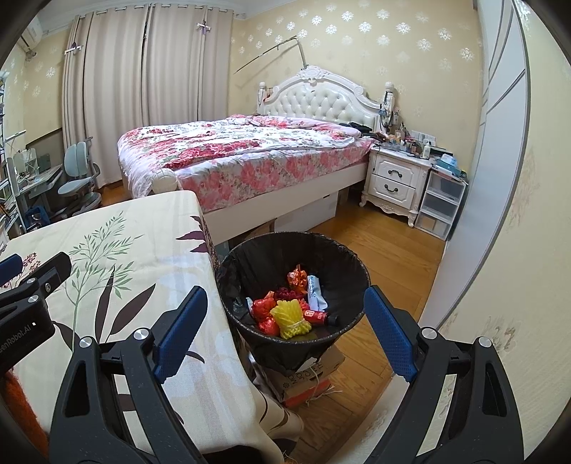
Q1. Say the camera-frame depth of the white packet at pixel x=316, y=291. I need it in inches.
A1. Somewhere near 18.0 in.

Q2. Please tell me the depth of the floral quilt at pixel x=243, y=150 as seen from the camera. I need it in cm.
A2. The depth is 91.8 cm.

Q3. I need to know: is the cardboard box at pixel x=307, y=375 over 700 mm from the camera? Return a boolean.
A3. False

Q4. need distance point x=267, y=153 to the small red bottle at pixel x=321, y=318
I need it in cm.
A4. My estimate is 82.1 cm.

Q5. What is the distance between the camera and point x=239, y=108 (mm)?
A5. The camera is 3115 mm from point x=239, y=108.

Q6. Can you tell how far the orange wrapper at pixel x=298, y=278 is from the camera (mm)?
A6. About 469 mm from the camera.

